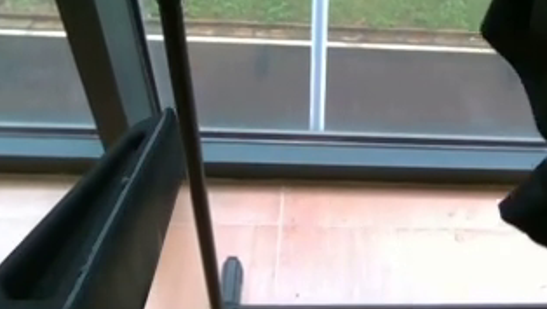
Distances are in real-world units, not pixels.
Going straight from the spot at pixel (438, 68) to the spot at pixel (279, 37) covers 0.37 m.
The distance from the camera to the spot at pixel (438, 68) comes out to 1.27 m.
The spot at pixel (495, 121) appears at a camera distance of 1.36 m.
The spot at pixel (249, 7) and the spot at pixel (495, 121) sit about 0.66 m from each other.
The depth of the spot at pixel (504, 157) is 1.41 m.
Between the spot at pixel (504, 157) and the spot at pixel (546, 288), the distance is 0.34 m.
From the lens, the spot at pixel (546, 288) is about 1.33 m away.
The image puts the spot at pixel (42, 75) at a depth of 1.41 m.
